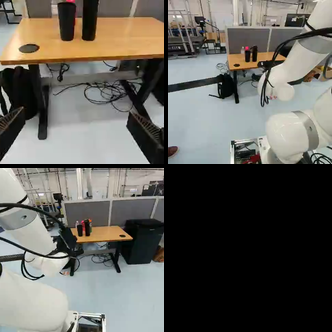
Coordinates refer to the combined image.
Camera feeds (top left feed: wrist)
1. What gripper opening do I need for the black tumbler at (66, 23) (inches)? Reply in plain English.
Around 2.9 inches, I'd say.
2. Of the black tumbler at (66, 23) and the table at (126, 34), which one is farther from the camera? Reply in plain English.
That's the table.
